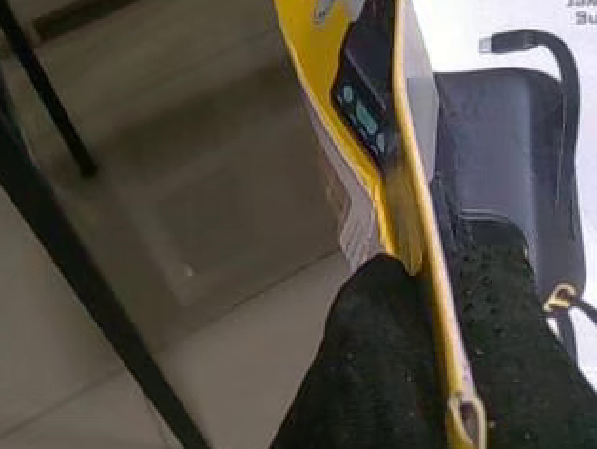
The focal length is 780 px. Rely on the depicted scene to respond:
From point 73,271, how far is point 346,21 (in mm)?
563

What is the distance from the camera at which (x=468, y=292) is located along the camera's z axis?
0.256ft

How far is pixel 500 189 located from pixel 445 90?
22 mm

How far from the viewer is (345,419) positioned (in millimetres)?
64

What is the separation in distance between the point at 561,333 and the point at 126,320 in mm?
627

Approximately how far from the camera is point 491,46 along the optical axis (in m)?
0.133

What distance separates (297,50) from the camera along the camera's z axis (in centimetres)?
14.0

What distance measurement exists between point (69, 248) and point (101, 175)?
610 mm

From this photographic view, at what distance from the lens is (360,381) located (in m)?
0.066

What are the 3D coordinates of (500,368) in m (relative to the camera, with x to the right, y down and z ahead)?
(0.018, 0.013, 0.067)

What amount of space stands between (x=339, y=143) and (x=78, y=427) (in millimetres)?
893

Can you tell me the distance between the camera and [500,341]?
70 millimetres

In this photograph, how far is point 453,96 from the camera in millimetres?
125

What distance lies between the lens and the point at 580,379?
0.225ft

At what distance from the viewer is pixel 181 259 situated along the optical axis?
107.5cm

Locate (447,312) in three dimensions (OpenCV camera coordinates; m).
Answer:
(0.014, 0.008, 0.071)

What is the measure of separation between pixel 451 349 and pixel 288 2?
0.096m

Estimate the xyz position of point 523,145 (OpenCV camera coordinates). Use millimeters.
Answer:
(35, -12, 119)
